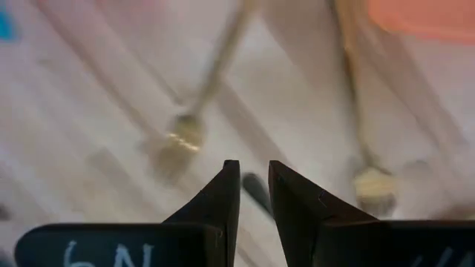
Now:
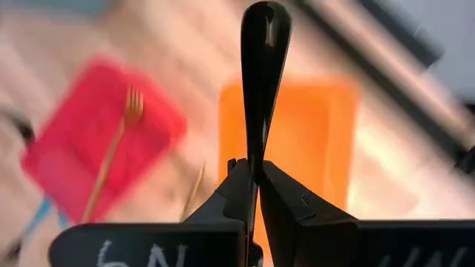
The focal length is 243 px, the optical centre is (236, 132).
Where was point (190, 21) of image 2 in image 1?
out of view
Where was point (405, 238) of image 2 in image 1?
on the gripper
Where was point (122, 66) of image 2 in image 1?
out of view
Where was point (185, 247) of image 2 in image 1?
on the gripper
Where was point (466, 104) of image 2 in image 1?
out of view
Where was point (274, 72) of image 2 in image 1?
moved
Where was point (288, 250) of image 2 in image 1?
on the gripper
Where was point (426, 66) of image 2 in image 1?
out of view
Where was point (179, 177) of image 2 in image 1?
out of view
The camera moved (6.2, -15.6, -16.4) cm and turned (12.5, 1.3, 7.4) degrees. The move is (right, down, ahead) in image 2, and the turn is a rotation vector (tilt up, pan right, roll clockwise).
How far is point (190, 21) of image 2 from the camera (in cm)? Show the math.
Same point in image 1: out of view, so can't triangulate
Depth ≈ 29.9 cm
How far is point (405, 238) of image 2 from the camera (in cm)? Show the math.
Same point in image 1: it moves with the camera, so can't triangulate
Depth ≈ 3.5 cm
